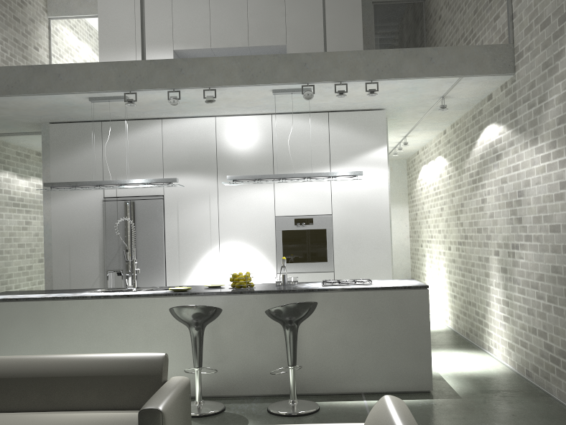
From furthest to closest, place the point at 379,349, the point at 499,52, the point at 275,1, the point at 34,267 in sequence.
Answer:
1. the point at 275,1
2. the point at 34,267
3. the point at 499,52
4. the point at 379,349

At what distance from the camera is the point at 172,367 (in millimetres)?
5929

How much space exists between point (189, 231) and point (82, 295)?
2034mm

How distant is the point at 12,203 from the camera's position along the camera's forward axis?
8.66 meters

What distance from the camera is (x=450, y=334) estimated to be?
29.6 feet

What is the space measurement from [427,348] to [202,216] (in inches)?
131

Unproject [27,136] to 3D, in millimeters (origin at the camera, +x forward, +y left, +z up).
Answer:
(8682, 3472, 1025)

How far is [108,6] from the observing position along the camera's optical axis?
33.5 ft

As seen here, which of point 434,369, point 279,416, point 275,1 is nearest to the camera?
point 279,416

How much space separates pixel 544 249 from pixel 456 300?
370 cm

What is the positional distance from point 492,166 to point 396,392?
2856 millimetres

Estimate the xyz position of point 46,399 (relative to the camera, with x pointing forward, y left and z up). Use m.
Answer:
(4.21, 1.56, -1.23)

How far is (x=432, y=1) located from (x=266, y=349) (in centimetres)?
685

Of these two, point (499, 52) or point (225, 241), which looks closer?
point (499, 52)

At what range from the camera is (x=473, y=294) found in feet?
26.9

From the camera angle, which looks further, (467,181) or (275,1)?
(275,1)

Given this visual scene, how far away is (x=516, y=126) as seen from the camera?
6306 millimetres

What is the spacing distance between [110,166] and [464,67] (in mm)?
4356

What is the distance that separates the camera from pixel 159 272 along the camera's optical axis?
25.7 feet

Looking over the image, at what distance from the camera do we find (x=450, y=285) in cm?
956

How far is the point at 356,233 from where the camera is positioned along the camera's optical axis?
779cm

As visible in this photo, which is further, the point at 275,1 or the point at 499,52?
the point at 275,1

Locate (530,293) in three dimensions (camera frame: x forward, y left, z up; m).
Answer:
(6.05, -2.35, -0.77)
